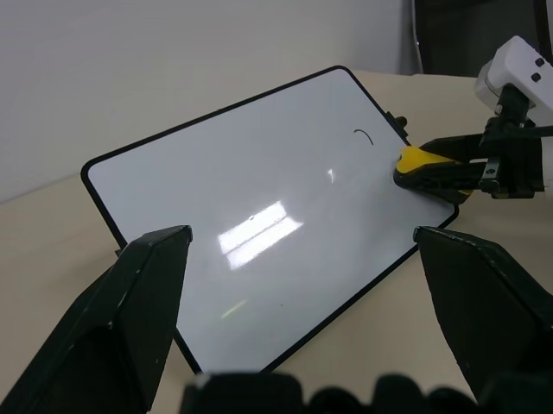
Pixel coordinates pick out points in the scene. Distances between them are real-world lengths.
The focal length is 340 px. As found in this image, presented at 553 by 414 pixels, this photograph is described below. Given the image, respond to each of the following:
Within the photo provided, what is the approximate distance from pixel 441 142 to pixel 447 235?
26.1 centimetres

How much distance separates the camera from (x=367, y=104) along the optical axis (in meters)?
0.36

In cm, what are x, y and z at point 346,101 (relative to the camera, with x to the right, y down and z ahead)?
(7.5, -11.3, 36.0)

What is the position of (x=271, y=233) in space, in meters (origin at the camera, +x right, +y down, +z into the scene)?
(-0.004, 0.021, 0.288)

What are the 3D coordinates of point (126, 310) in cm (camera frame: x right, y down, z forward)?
(-2.7, 1.9, 6.1)

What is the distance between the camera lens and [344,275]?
286mm

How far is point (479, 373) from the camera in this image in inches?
2.85

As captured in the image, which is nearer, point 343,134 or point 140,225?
point 140,225

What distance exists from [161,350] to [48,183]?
55.7cm

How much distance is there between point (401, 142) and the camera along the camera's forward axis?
354mm

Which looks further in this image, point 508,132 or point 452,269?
point 508,132

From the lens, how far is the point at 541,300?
2.43 inches

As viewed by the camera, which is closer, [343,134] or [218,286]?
[218,286]

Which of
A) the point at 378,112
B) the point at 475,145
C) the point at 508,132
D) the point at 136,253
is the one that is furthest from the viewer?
the point at 378,112

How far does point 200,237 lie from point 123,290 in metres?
0.21

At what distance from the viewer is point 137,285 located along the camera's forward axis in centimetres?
6.5

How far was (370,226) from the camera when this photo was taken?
1.011 ft

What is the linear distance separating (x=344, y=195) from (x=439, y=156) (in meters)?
0.10

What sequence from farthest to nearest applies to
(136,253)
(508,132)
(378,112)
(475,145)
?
(378,112)
(475,145)
(508,132)
(136,253)

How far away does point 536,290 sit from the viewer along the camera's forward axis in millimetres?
64

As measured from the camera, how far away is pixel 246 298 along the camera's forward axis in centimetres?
26.4

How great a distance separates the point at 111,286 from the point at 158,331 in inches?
0.68

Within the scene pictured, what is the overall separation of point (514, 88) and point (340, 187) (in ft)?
0.49
